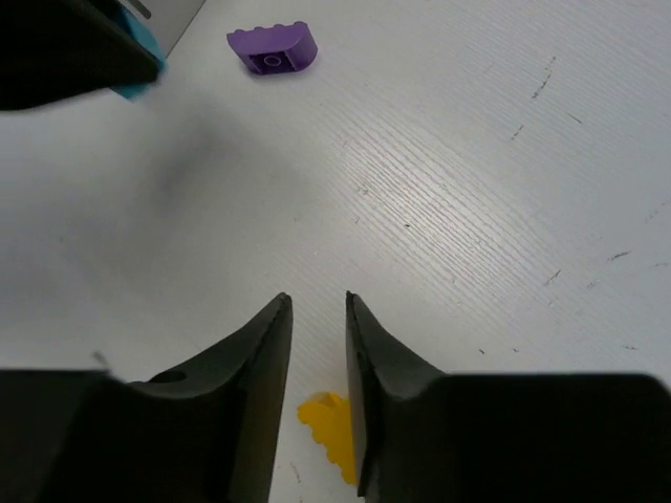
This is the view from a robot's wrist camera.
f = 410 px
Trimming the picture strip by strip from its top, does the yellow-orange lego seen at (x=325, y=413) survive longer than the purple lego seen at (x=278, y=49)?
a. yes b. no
a.
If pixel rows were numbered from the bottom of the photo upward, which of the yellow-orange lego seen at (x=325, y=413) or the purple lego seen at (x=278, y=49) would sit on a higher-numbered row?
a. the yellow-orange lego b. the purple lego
b.
